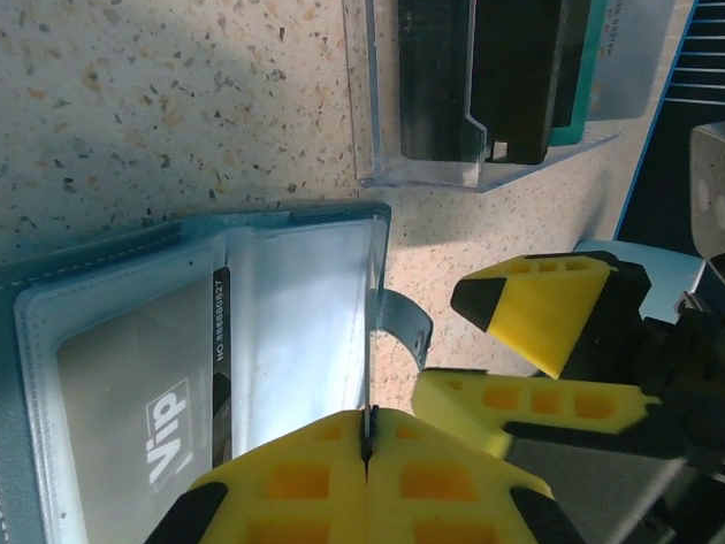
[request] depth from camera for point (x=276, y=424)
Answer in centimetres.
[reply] Seen from the camera, point (x=276, y=424) lies at a depth of 17.4 centimetres.
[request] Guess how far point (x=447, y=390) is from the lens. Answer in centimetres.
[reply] The range from the camera to point (x=447, y=390) is 13.2 centimetres.
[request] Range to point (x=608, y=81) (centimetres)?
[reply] Measured from the camera, point (x=608, y=81) is 19.1 centimetres away.
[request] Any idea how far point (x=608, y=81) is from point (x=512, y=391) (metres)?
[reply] The direct distance between point (x=608, y=81) and point (x=512, y=391) works out to 0.147 metres.
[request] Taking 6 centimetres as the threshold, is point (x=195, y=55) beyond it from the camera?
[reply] yes
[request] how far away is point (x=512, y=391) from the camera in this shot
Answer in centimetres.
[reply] From where the picture was taken, point (x=512, y=391) is about 12.7 centimetres away.
